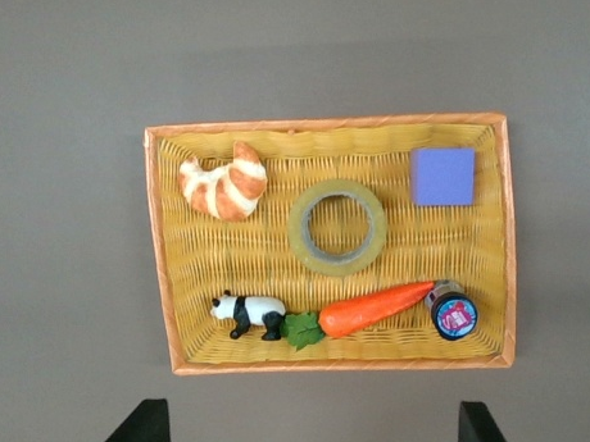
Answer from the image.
Input: In the image, to move the croissant to the small bottle, is the direction down or up?
Output: Down
Input: Is the tape out of reach for the gripper fingertips if they can only go 600 millimeters in a straight line? Write 1 for yes and 0 for no.
Output: 0
Input: Please state whether the cube located at (441,173) is down or up from the small bottle in the image frame.
Output: Up
Input: Which horizontal direction in the frame should the gripper slide to line up with the cube located at (441,173)?
Output: Right
Input: From the camera's view, to reach the carrot, which way must the croissant travel horizontally?
Output: Right
Input: Hey, can you tell whether the gripper is left or right of the small bottle in this picture?
Output: Left
Input: Which way in the image, up or down, should the robot move the carrot to put it at the cube located at (441,173)?
Output: Up
